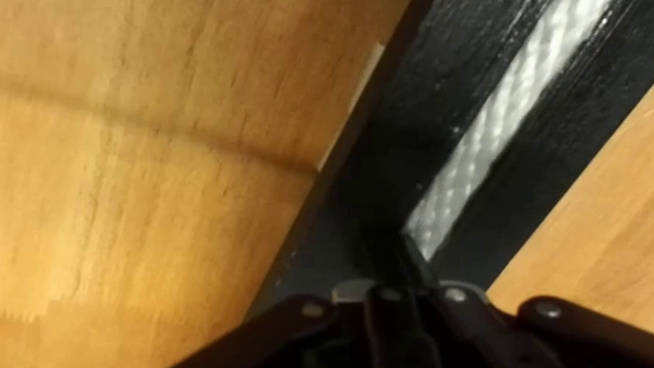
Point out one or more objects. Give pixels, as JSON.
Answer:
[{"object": "white rope", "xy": [516, 97]}]

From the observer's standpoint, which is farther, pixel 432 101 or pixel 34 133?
pixel 34 133

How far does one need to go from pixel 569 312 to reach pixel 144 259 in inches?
6.60

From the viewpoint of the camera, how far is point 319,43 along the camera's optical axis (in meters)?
0.193

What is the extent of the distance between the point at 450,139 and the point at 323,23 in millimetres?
65

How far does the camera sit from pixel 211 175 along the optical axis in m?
0.214

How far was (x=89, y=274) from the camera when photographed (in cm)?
22.9

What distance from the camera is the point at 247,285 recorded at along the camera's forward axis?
0.804 ft

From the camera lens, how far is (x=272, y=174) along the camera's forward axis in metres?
0.217

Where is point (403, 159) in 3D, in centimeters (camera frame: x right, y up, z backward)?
(2.1, 0.6, -15.5)

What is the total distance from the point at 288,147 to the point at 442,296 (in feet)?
0.334

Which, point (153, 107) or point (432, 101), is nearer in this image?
point (432, 101)

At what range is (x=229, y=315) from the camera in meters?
0.254

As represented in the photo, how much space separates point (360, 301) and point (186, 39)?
106 mm

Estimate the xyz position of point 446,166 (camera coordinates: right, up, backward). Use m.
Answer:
(0.033, 0.005, -0.158)

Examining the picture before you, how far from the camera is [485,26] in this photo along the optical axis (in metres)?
0.138

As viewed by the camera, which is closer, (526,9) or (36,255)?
(526,9)

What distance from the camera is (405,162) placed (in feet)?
0.511
